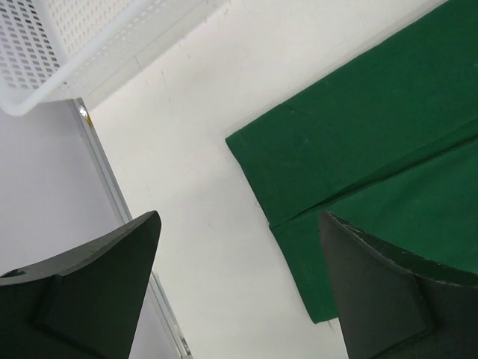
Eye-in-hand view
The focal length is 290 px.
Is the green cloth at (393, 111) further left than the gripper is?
no

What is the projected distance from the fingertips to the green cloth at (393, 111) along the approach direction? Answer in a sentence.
The fingertips would come level with the green cloth at (393, 111) after a forward move of 163 millimeters.

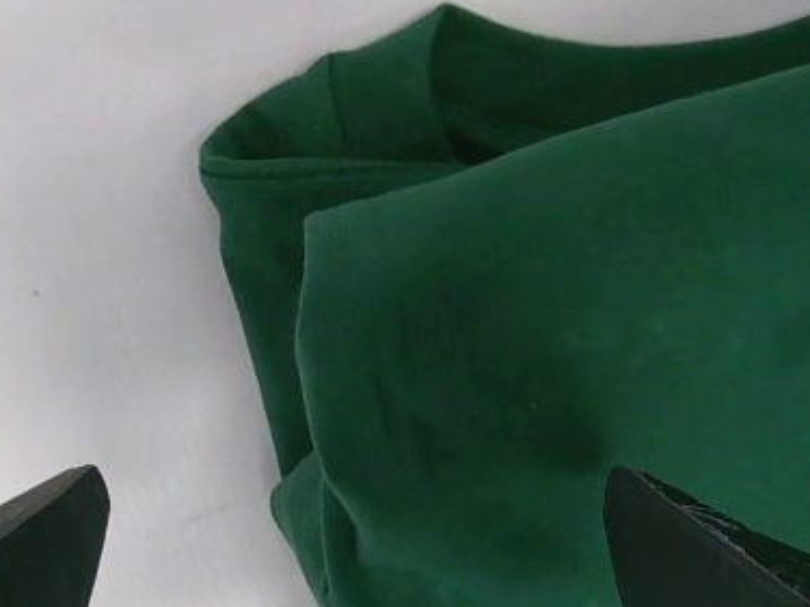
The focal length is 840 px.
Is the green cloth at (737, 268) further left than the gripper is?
no

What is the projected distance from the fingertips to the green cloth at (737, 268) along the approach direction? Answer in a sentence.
The fingertips would come level with the green cloth at (737, 268) after a forward move of 32 millimeters.

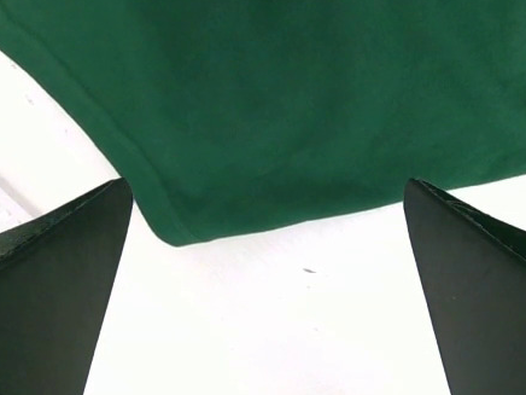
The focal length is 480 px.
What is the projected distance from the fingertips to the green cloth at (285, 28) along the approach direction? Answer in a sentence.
The fingertips would come level with the green cloth after a forward move of 92 millimeters.

